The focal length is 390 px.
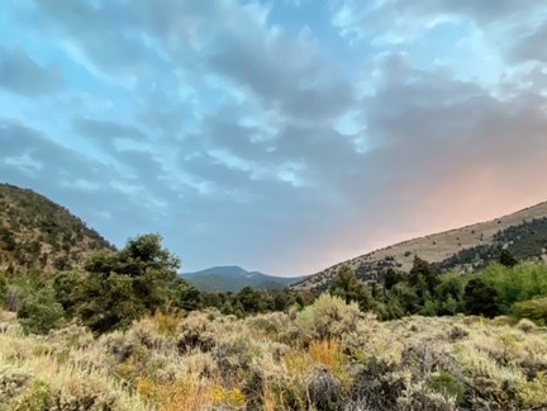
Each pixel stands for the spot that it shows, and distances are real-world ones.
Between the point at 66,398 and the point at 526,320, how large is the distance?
92.6 feet

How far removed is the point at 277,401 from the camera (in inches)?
212

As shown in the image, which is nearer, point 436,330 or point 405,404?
point 405,404

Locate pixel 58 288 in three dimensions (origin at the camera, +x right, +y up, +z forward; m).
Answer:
(-17.65, -6.82, 31.28)

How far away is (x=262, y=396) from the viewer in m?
5.54

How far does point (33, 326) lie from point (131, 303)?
6.11m

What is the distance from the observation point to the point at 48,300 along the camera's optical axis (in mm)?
19358

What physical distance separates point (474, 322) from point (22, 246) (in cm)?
5266

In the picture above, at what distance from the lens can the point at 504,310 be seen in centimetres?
3945

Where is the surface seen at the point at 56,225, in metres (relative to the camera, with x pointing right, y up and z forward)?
(-36.15, -3.31, 63.26)

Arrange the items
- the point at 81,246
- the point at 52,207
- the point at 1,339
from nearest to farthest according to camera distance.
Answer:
the point at 1,339
the point at 81,246
the point at 52,207

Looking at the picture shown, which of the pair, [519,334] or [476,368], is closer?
[476,368]

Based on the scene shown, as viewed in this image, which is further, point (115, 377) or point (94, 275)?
point (94, 275)

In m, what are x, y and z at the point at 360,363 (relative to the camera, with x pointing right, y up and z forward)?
(1.31, -2.42, 6.03)

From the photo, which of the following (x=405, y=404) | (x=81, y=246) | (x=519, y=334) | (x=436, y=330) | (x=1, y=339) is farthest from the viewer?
(x=81, y=246)

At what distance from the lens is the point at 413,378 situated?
551 cm

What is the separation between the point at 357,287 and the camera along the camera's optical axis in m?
38.6

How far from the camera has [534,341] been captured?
10089 mm

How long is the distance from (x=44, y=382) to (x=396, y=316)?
136 feet

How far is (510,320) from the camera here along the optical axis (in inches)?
1180

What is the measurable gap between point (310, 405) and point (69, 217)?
81.2m

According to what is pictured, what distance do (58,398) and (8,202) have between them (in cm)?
7103

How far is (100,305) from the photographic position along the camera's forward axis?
44.4 feet
